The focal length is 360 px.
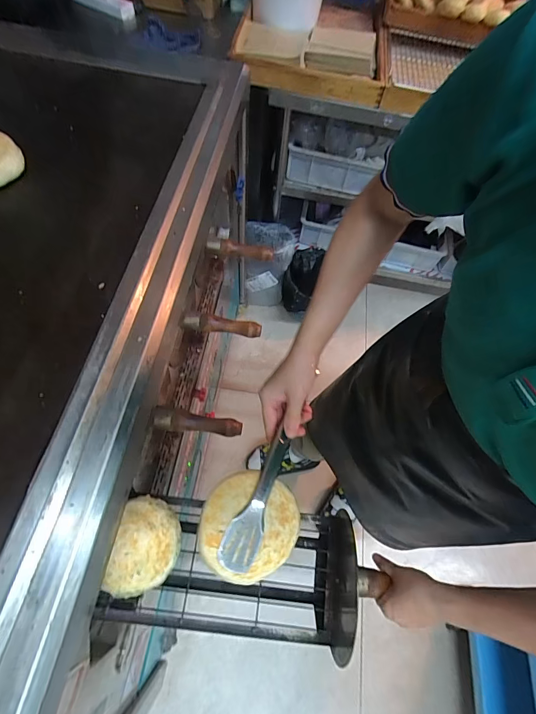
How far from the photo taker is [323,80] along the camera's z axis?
893 mm

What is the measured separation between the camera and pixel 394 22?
3.066 ft

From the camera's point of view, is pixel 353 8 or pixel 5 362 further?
pixel 353 8

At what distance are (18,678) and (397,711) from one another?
1.156 meters

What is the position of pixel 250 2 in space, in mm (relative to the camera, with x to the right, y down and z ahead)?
(-50, -1028, 995)

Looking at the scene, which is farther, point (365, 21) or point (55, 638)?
point (365, 21)

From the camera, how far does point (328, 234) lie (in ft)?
4.607

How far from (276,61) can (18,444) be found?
3.444 feet

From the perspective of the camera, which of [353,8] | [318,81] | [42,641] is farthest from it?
[353,8]

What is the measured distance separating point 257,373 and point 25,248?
100.7 centimetres

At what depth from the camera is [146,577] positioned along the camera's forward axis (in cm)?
51.4

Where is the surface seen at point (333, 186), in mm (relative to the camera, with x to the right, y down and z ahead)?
(223, -575, 1173)

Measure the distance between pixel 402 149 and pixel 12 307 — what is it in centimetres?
46.7

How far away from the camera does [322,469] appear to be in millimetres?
1281

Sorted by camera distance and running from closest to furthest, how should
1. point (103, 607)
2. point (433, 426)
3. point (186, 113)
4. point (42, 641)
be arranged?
point (42, 641) → point (433, 426) → point (103, 607) → point (186, 113)

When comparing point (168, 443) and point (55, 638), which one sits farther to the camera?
point (168, 443)

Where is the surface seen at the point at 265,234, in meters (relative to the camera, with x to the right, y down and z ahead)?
(-0.007, -0.450, 1.288)

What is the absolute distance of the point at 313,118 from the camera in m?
1.009

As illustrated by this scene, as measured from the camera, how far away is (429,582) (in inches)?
18.42

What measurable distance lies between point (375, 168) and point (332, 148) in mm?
154

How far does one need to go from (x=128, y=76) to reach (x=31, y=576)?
0.809 m

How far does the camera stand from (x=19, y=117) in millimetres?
638

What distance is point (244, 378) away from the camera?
1411mm
